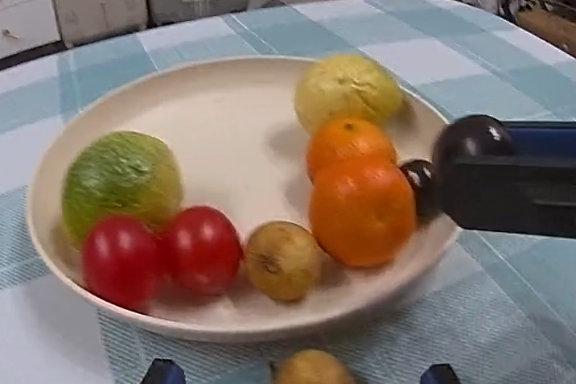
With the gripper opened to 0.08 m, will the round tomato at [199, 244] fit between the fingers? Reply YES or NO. YES
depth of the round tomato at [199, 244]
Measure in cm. 17.2 cm
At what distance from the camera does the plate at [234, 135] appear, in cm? 27.4 cm
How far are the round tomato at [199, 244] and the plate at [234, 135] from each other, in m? 0.119 m
